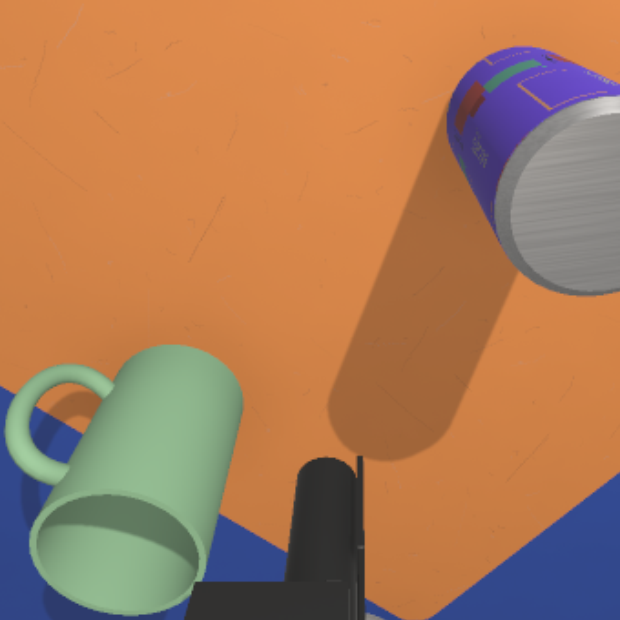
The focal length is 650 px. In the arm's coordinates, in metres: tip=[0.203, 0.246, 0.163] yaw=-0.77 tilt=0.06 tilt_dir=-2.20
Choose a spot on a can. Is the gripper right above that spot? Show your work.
Can: at (577, 170)
Where the gripper would land: (420, 167)
Offset right in the picture ≈ 0.034 m
Offset up in the picture ≈ 0.036 m
Picture right, in the arm's axes = (cos(yaw), sin(yaw)) = (cos(-0.77), sin(-0.77)) = (0.718, -0.696)
Picture up, in the arm's axes = (-sin(yaw), cos(yaw)) = (0.696, 0.718)
Move = offset right * picture right + offset up * picture up = 0.034 * (0.718, -0.696) + 0.036 * (0.696, 0.718) = (0.049, 0.002) m
Goal = tip + move = (0.203, 0.246) + (0.049, 0.002) = (0.252, 0.248) m
Length of the move = sqrt(0.049^2 + 0.002^2) = 0.049 m
Lined up (within 0.02 m)? 0.049 >= 0.02, so no
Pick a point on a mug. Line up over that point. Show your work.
Mug: at (141, 454)
Where the gripper would land: (420, 167)
Offset right in the picture ≈ -0.127 m
Offset up in the picture ≈ -0.102 m
Picture right, in the arm's axes = (cos(yaw), sin(yaw)) = (cos(-0.77), sin(-0.77)) = (0.718, -0.696)
Picture up, in the arm's axes = (-sin(yaw), cos(yaw)) = (0.696, 0.718)
Move = offset right * picture right + offset up * picture up = -0.127 * (0.718, -0.696) + (-0.102) * (0.696, 0.718) = (-0.162, 0.015) m
Goal = tip + move = (0.203, 0.246) + (-0.162, 0.015) = (0.041, 0.261) m
Length of the move = sqrt((-0.162)^2 + 0.015^2) = 0.163 m
Lined up already (within 0.02 m)? 0.163 >= 0.02, so no
